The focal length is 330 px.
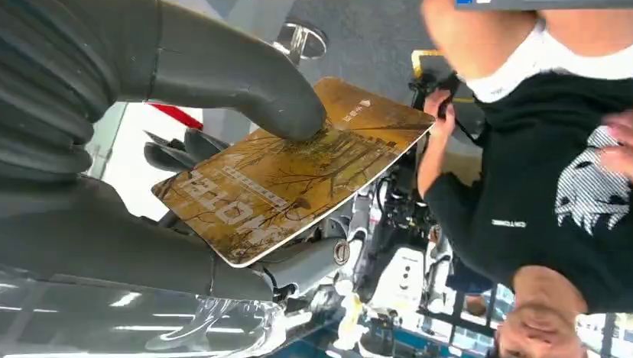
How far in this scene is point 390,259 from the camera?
1788mm

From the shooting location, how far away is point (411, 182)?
1936 mm

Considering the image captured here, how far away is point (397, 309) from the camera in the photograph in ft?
5.617

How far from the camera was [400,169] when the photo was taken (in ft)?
6.396
